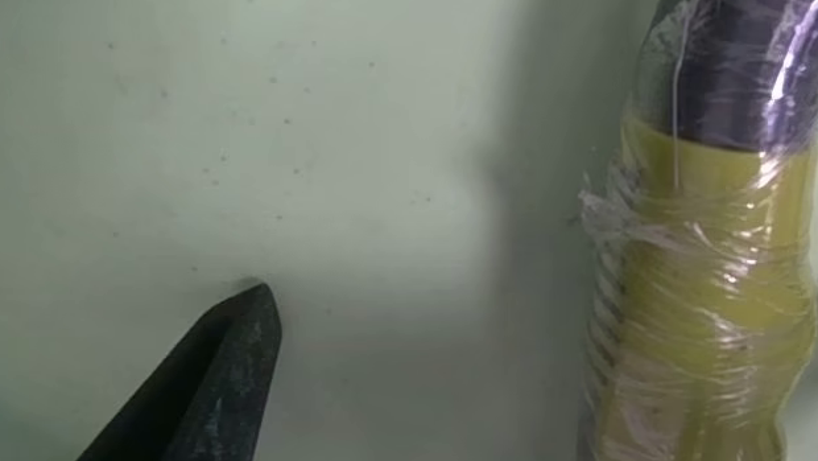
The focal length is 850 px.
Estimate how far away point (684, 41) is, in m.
0.089
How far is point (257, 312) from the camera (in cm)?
11.6
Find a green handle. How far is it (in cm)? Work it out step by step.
Position in the image: (694, 402)
Edges: (583, 439), (781, 459)
Apparent span = sqrt((781 - 583)^2 + (459 - 439)^2) = 199 px
Physical span ≈ 2.6 cm
Distance from the camera = focal length * physical span / apparent span = 850 * 2.6 / 199 = 11.1 cm
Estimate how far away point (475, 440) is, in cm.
13.8
